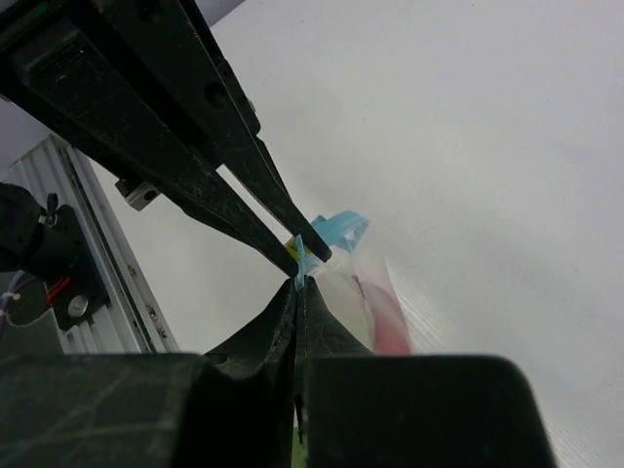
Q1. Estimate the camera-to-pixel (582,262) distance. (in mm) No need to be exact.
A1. 330 mm

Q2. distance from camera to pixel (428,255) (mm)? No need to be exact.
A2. 376 mm

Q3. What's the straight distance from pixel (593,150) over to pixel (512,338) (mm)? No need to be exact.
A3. 204 mm

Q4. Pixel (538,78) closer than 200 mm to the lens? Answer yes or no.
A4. No

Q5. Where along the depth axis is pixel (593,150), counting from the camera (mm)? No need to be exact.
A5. 370 mm

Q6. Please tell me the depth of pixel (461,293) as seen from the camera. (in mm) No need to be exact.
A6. 351 mm

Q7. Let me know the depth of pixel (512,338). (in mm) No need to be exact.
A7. 323 mm

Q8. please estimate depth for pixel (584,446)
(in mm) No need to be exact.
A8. 279 mm

